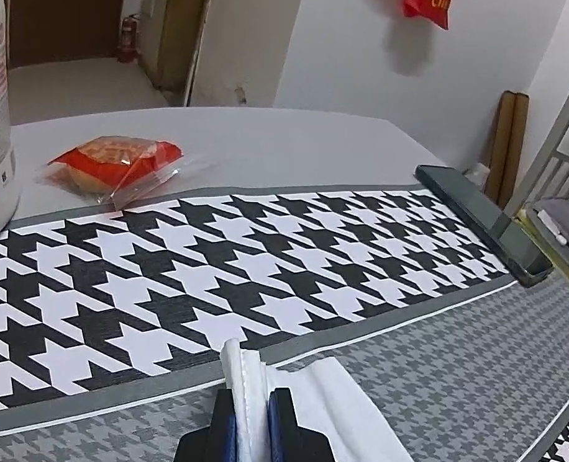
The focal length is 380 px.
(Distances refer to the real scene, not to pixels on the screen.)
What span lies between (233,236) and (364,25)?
1.282 metres

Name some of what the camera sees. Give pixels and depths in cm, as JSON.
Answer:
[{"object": "dark phone", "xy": [486, 217], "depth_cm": 33.8}, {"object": "red snack packet", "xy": [116, 165], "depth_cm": 21.9}]

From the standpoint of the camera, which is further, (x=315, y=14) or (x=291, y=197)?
(x=315, y=14)

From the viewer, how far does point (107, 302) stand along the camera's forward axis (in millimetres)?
165

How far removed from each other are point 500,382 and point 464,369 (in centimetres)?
3.0

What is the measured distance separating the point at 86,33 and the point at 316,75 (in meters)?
2.774

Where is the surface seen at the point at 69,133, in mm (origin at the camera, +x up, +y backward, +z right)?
(92, -285, -179)

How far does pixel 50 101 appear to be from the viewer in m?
2.111

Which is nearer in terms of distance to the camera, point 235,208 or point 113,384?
point 113,384

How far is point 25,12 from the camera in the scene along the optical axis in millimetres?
2391

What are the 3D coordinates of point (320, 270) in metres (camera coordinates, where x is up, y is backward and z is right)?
(-0.023, -0.224, 0.021)

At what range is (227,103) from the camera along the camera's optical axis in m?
1.591

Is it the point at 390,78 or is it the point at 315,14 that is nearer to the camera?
the point at 315,14

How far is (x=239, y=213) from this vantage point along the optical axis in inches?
9.71

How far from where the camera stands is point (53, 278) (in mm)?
167

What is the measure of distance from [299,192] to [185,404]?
187 millimetres

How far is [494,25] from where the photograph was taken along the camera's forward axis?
1432 millimetres

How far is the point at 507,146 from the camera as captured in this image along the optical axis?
1.967m
